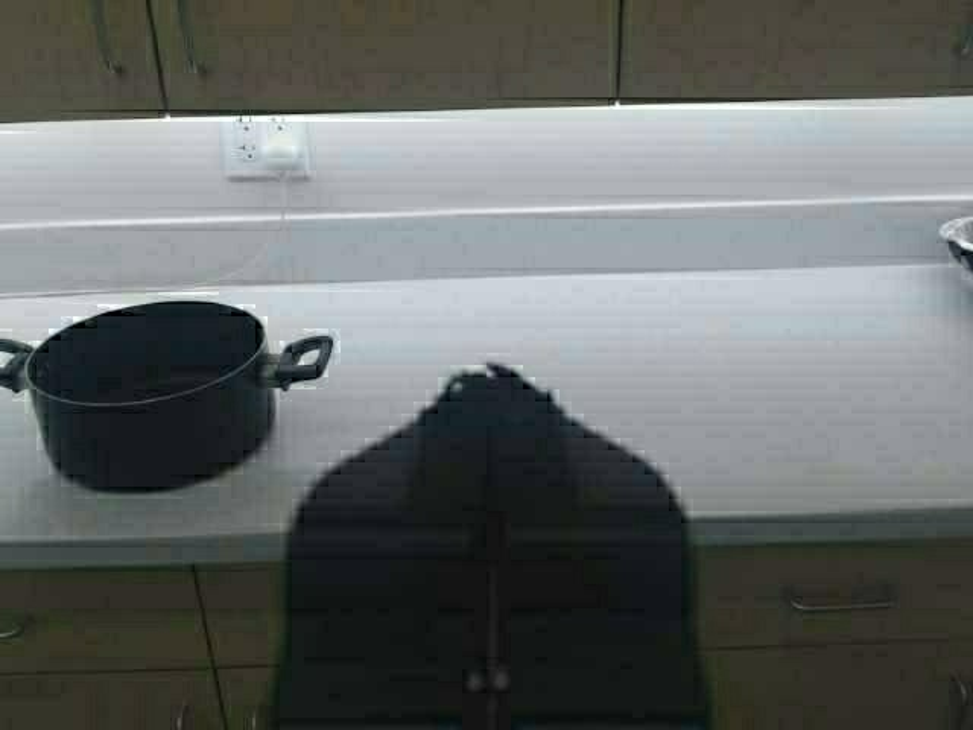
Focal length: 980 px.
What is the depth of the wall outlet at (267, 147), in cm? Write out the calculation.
Actual span ≈ 10.3 cm
Edges: (222, 147), (307, 147)
Span in pixels = 307 − 222 = 85 px
Distance = focal length × actual span / span in pixels = 980 × 10.3 / 85 = 118.8 cm
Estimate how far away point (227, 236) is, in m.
1.212
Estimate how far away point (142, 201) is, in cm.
119.9
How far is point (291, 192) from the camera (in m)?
1.189
